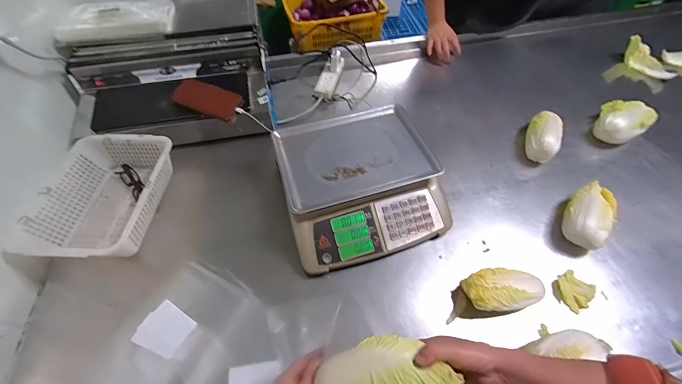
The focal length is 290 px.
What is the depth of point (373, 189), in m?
0.612
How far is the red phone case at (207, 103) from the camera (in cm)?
74.4
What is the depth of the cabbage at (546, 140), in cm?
77.8
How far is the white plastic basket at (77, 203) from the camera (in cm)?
66.4
